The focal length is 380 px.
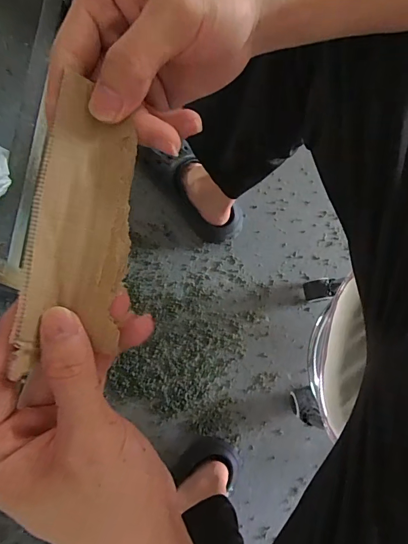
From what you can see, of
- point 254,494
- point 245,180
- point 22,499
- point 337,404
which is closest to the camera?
point 22,499

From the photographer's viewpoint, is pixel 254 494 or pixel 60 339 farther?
pixel 254 494

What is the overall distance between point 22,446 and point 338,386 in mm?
460

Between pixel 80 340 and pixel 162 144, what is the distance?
0.105 meters

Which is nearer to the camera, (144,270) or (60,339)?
(60,339)

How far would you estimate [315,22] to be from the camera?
0.808 ft

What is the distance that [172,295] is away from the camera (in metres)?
0.762

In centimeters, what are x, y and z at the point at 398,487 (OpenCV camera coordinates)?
(18.2, 20.2, 36.0)

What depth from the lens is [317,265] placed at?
2.569 ft

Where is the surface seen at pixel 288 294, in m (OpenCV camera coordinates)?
(0.169, 0.045, 0.770)

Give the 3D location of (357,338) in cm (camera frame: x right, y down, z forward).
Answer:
(21.5, 9.3, 54.0)

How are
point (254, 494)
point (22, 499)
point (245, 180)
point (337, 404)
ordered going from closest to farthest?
point (22, 499) < point (337, 404) < point (245, 180) < point (254, 494)

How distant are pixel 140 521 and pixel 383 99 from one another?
15.92 inches

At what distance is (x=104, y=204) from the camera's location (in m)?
0.193

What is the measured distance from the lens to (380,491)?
1.178ft

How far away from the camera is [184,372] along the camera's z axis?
730 millimetres

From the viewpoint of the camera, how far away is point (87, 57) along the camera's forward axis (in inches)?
7.44

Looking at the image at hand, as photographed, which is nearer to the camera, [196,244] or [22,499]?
[22,499]

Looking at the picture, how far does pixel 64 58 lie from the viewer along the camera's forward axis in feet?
0.594

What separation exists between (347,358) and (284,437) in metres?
0.255

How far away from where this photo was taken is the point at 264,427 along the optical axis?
71.4 cm

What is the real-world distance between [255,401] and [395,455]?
1.218 feet

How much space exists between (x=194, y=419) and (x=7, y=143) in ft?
2.229
